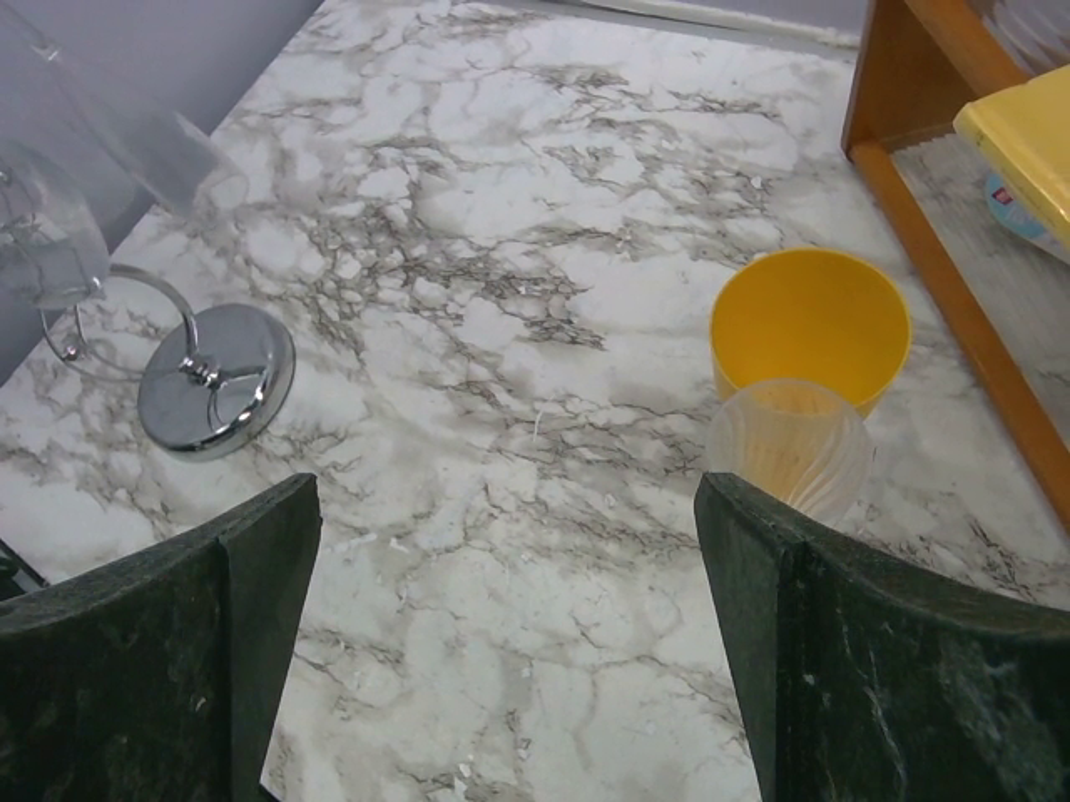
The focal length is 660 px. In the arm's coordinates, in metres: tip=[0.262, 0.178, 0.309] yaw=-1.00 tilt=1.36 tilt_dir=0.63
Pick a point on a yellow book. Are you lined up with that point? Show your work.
Yellow book: pixel (1020, 126)
Spot straight below the gripper: (647, 644)
Gap right in the picture ≈ 0.200 m
Gap up in the picture ≈ 0.184 m
Picture right, in the arm's axes = (cos(yaw), sin(yaw)) = (cos(-1.00), sin(-1.00)) = (0.540, -0.841)
Picture up, in the arm's axes = (-sin(yaw), cos(yaw)) = (0.841, 0.540)
Move = gap right × picture right + gap up × picture up = 0.200 × (0.540, -0.841) + 0.184 × (0.841, 0.540) = (0.263, -0.069) m
New position = tip + move = (0.262, 0.178) + (0.263, -0.069) = (0.525, 0.109) m
Distance to move = √(0.263² + (-0.069)²) = 0.272 m
Lined up (within 0.02 m)? 0.272 ≥ 0.02, so no
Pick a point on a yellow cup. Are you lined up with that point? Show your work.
Yellow cup: pixel (815, 316)
Spot straight below the gripper: (647, 644)
Gap right in the picture ≈ 0.107 m
Gap up in the picture ≈ 0.126 m
Picture right, in the arm's axes = (cos(yaw), sin(yaw)) = (cos(-1.00), sin(-1.00)) = (0.540, -0.841)
Picture up, in the arm's axes = (-sin(yaw), cos(yaw)) = (0.841, 0.540)
Move = gap right × picture right + gap up × picture up = 0.107 × (0.540, -0.841) + 0.126 × (0.841, 0.540) = (0.164, -0.022) m
New position = tip + move = (0.262, 0.178) + (0.164, -0.022) = (0.426, 0.156) m
Distance to move = √(0.164² + (-0.022)²) = 0.165 m
Lined up (within 0.02 m)? 0.165 ≥ 0.02, so no
